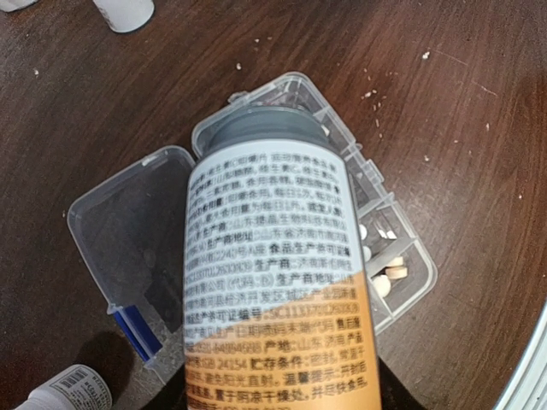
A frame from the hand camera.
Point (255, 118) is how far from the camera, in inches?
3.1in
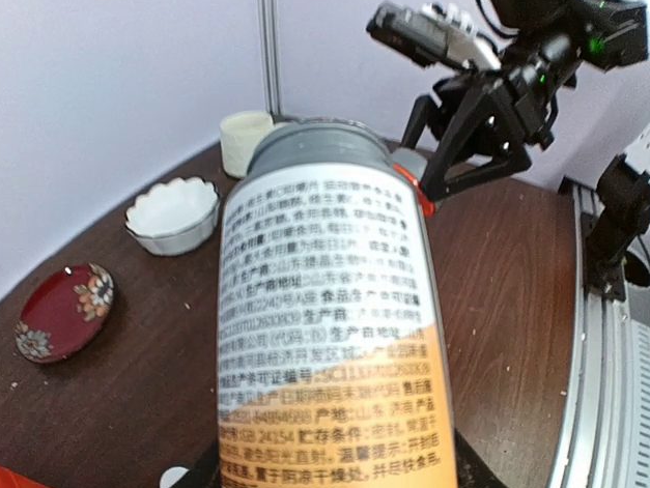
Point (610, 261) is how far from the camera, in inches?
15.1in
